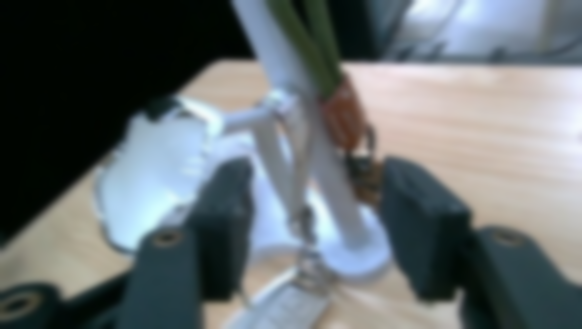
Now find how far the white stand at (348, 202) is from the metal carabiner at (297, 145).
69 mm

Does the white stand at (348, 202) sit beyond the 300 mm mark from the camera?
No

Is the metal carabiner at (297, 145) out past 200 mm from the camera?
No

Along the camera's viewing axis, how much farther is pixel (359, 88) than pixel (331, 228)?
132 mm

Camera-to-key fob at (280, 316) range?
196 mm

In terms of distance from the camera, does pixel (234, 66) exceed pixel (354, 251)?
Yes

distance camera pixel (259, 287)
244 mm

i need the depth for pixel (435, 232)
69 mm

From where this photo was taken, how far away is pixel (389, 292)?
208 mm

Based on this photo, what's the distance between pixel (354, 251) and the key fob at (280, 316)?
65 mm

